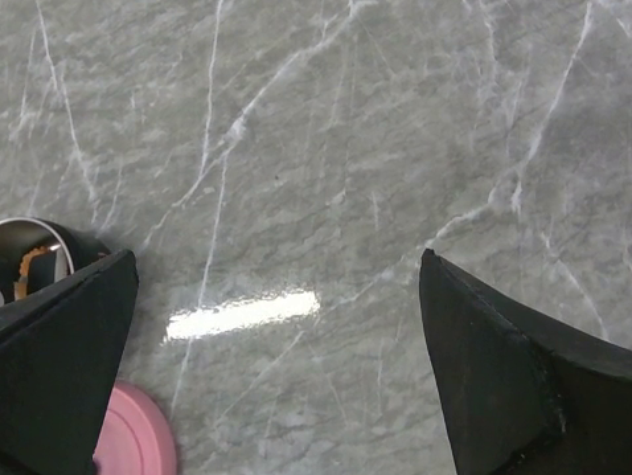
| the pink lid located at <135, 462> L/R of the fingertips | left |
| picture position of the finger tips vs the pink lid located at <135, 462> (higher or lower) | higher |
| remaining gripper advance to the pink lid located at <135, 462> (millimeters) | 9 |
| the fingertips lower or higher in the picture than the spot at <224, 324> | higher |
